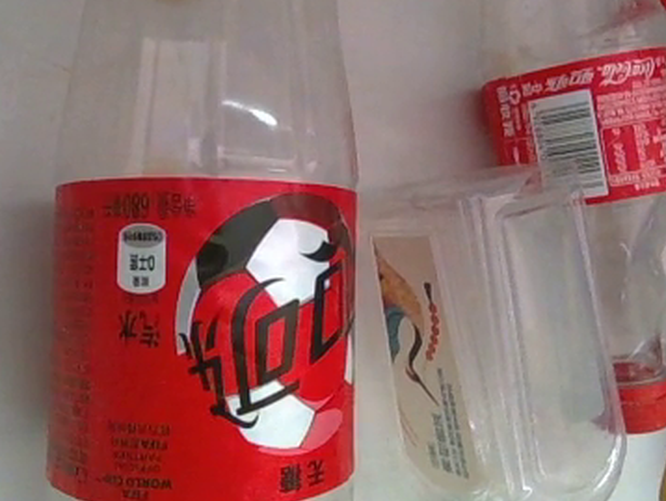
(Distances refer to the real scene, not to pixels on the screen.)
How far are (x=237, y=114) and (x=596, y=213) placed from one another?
0.454 ft

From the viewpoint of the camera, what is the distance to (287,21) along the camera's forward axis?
159mm

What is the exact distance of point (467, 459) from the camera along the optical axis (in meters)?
0.212

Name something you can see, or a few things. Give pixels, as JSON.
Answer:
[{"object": "clear red-labelled bottle", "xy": [201, 330]}]

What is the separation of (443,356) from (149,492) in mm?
97

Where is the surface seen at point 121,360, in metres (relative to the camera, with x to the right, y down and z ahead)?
(-0.041, 0.021, 0.141)

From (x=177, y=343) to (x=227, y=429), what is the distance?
0.019 m

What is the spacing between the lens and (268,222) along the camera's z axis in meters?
0.144

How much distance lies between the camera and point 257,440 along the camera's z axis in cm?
14.3

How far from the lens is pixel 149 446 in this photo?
140 millimetres

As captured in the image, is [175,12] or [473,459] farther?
[473,459]

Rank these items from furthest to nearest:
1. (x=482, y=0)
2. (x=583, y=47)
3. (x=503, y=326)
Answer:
(x=482, y=0), (x=583, y=47), (x=503, y=326)

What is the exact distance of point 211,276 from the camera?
14.0cm

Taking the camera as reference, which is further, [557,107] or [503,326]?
[557,107]

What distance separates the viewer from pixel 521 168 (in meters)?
0.239

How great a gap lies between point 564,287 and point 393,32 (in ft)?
0.341

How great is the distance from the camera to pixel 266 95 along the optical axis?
0.151 m

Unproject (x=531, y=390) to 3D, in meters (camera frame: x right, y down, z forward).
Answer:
(0.054, 0.038, 0.206)
